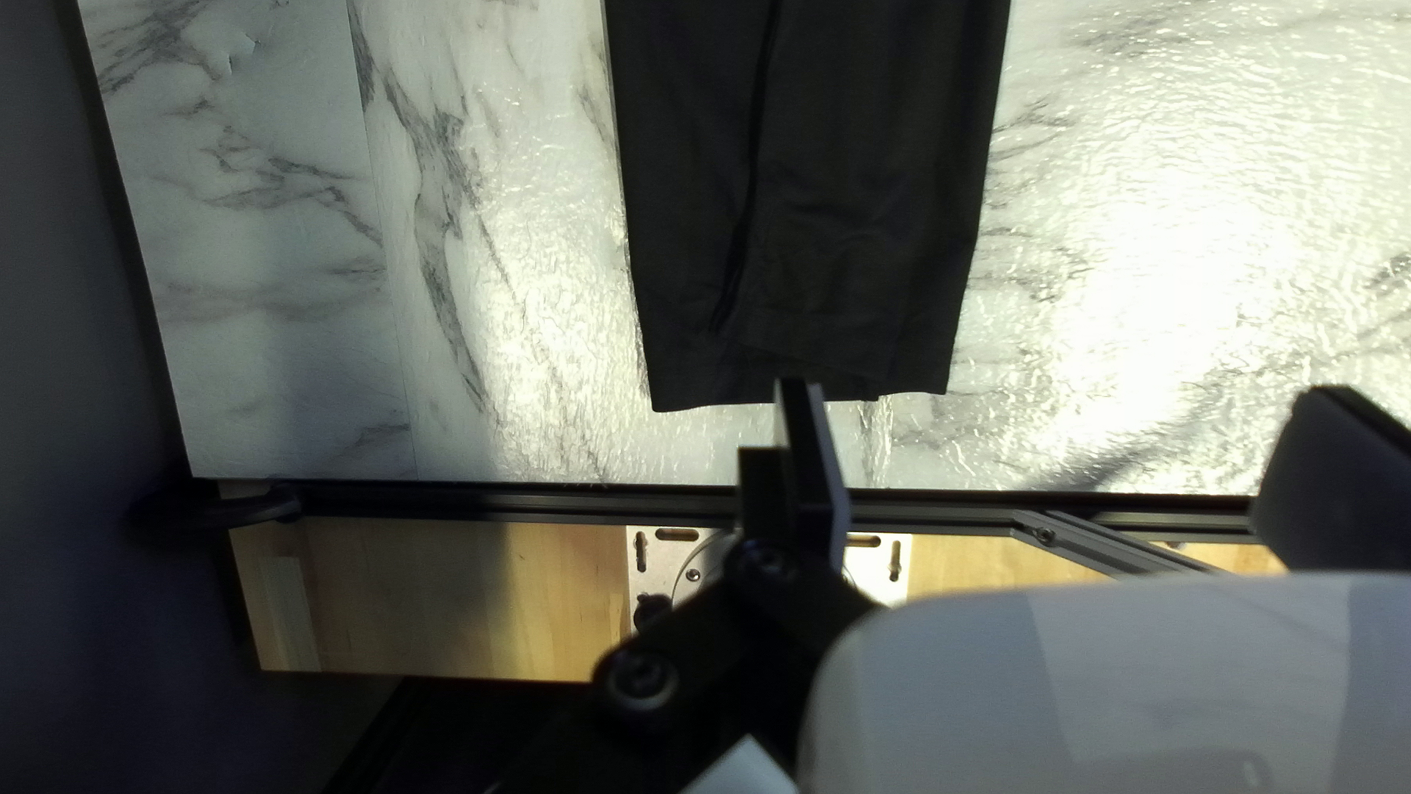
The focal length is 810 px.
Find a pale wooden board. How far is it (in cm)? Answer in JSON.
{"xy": [463, 599], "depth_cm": 57.4}
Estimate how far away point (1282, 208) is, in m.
0.436
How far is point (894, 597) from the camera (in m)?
0.537
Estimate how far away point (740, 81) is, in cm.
43.3
